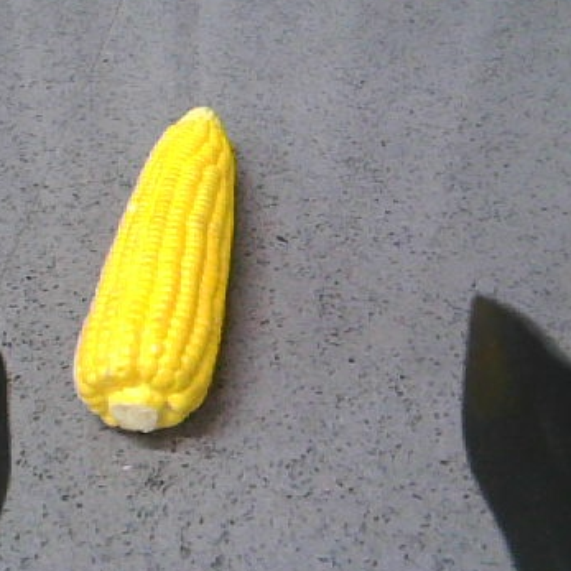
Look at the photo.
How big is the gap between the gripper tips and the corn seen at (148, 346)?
6.5 in

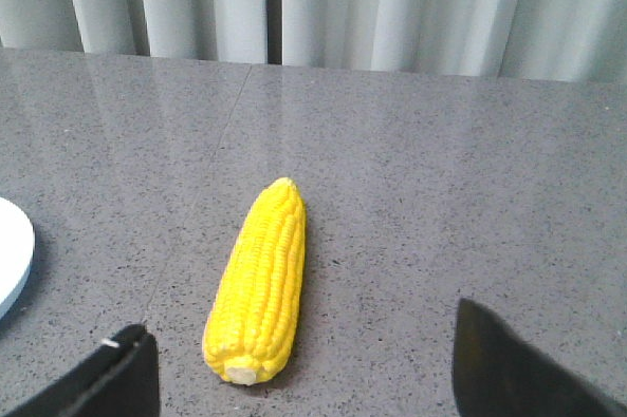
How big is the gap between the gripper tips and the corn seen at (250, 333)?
6.6 in

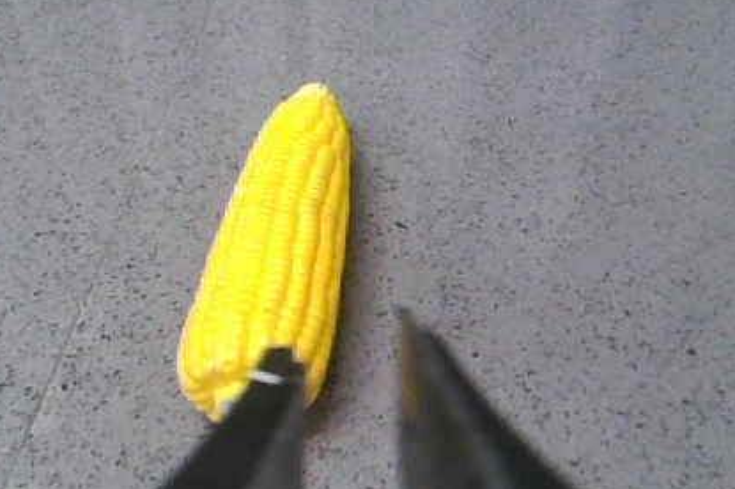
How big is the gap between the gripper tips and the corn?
7.0 in

